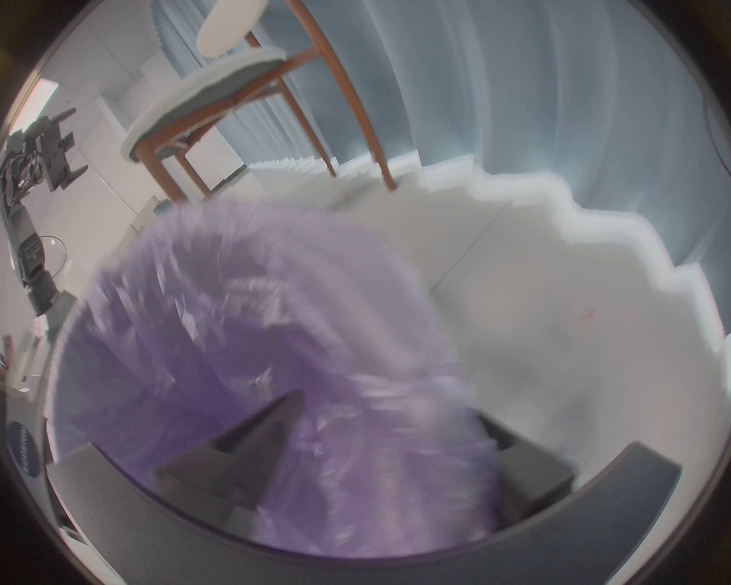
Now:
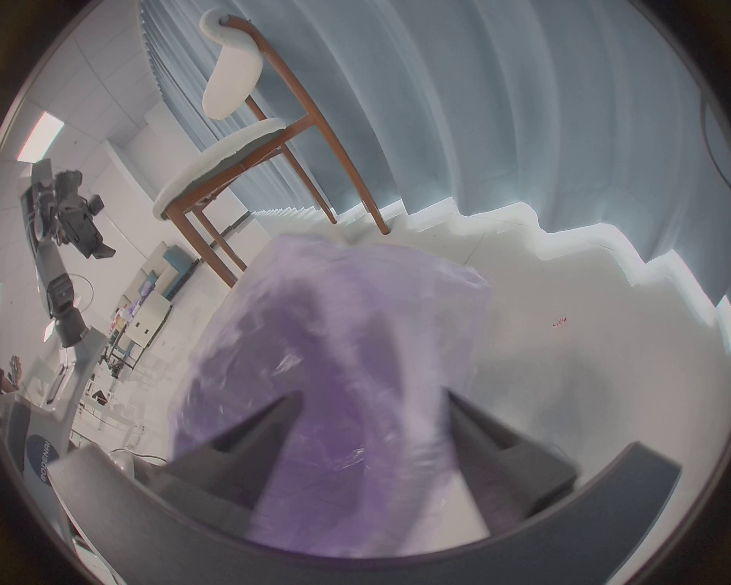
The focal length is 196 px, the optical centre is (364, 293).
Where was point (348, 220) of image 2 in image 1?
[350, 173]
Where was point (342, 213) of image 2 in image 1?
[344, 164]
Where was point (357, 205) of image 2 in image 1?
[363, 155]
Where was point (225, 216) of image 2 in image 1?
[217, 167]
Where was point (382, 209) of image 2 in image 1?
[391, 163]
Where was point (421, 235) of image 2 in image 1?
[434, 195]
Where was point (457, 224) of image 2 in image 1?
[477, 187]
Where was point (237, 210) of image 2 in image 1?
[231, 162]
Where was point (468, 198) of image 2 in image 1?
[494, 158]
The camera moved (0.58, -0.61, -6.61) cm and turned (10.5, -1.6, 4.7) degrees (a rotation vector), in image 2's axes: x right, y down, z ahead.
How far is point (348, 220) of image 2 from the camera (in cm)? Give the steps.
In image 1: (350, 173)
Lens distortion: too large to triangulate
Depth ≈ 83.7 cm
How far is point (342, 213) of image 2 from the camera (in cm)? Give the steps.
In image 1: (344, 164)
Lens distortion: too large to triangulate
Depth ≈ 84.0 cm
